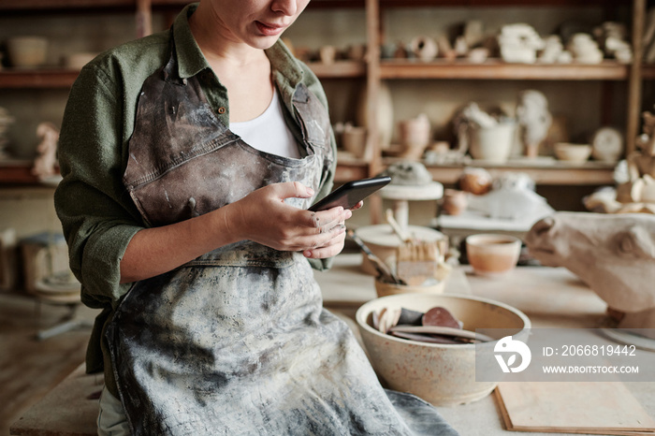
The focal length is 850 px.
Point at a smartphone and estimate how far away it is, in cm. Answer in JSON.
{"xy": [350, 194], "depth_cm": 118.7}
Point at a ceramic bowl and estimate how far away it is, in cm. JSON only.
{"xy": [436, 359], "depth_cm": 134.8}
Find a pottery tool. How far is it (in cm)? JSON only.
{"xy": [442, 332], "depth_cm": 143.2}
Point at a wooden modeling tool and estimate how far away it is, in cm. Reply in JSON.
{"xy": [414, 256], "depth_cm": 169.9}
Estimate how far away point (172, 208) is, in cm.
126.3
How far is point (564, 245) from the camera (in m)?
1.647
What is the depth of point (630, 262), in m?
1.576
